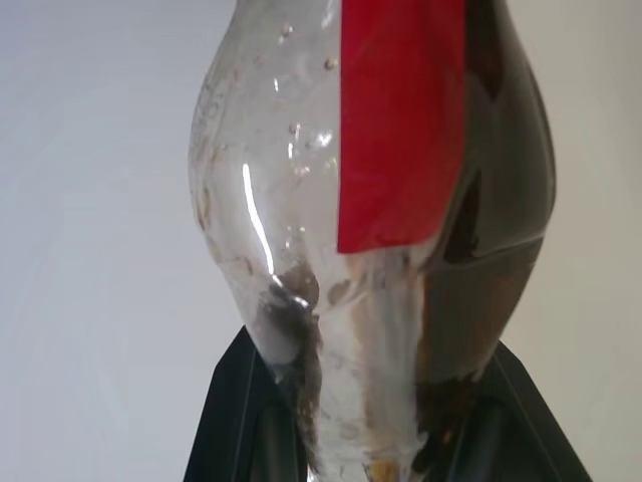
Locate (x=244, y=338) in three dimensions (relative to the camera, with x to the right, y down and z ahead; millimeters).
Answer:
(-14, 18, 75)

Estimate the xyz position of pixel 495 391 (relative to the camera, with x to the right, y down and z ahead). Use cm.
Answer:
(3.1, 2.6, 6.9)

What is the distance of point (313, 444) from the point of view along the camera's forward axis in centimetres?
6.7

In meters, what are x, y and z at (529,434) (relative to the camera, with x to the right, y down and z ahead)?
(0.033, 0.030, 0.061)

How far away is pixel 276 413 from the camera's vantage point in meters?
0.063

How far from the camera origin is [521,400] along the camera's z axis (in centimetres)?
6.6

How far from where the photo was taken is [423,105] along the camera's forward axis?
0.062 meters

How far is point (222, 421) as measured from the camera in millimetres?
60

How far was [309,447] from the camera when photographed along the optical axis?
0.068 metres

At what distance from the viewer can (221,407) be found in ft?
0.204

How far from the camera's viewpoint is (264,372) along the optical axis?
6.8cm

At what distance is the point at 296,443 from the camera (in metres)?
0.066
